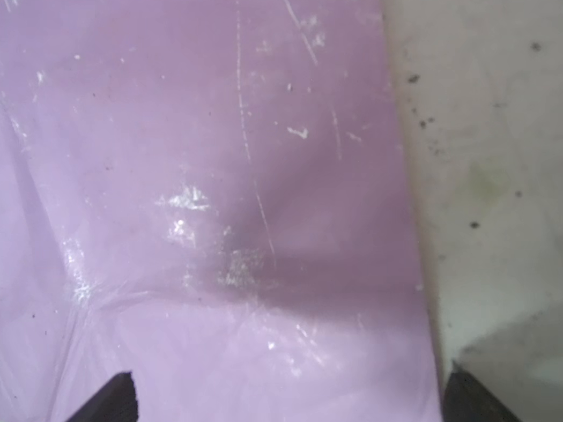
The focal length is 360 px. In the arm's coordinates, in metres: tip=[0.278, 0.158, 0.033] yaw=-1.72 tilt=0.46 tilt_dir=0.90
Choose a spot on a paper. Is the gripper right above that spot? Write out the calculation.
Paper: at (120, 126)
Spot straight below the gripper: (311, 347)
Offset right in the image: about -0.066 m
Offset up in the image: about 0.061 m
Image right, in the arm's axes = (cos(yaw), sin(yaw)) = (cos(-1.72), sin(-1.72)) = (-0.149, -0.989)
Image up, in the arm's axes = (-sin(yaw), cos(yaw)) = (0.989, -0.149)
Move = offset right * image right + offset up * image up = -0.066 * (-0.149, -0.989) + 0.061 * (0.989, -0.149) = (0.070, 0.056) m
New position = tip + move = (0.278, 0.158) + (0.070, 0.056) = (0.348, 0.214) m
Distance to move = sqrt(0.070^2 + 0.056^2) = 0.090 m
Lined up (within 0.02 m)? 0.090 >= 0.02, so no
